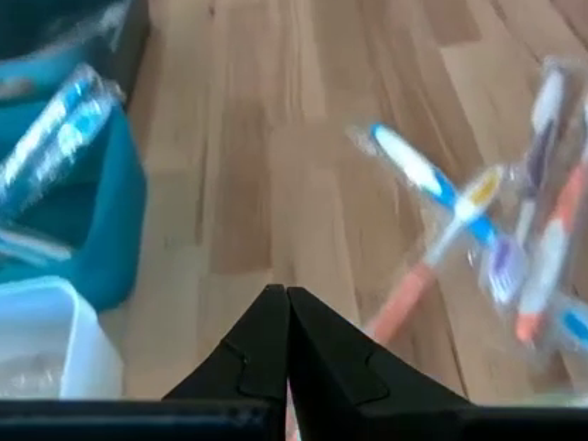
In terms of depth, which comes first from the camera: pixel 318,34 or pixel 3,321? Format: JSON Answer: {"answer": "pixel 3,321"}
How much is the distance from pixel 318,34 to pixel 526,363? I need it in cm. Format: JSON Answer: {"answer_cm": 29.2}
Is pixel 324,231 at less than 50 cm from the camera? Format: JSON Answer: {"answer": true}
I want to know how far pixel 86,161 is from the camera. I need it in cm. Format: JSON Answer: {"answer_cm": 30.0}
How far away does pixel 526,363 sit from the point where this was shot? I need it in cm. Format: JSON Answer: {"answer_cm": 22.1}
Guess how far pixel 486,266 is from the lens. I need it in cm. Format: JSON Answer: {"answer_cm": 24.1}
